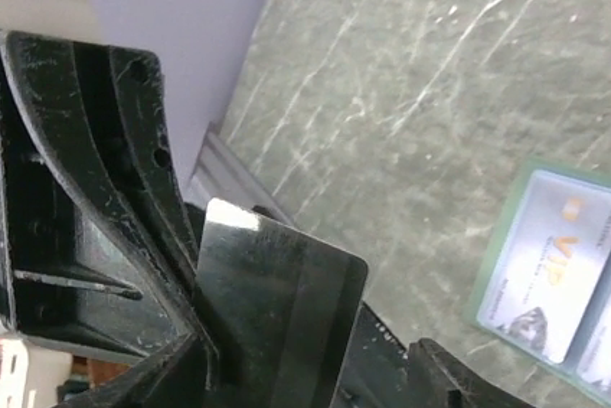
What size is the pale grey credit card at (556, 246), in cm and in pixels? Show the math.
Actual size ≈ 9.1 cm
Edge pixels: (516, 342), (584, 183)
Size in the image = √((584 - 516)² + (342 - 183)²) = 173 px
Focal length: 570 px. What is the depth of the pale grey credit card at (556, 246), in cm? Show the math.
Depth = focal length · actual size / size in the image = 570 · 9.1 / 173 = 30.0 cm
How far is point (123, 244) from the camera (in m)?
0.171
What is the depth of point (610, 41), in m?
0.293
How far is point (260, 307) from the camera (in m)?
0.159
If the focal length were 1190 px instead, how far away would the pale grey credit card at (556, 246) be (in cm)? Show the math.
Depth = focal length · actual size / size in the image = 1190 · 9.1 / 173 = 62.6 cm
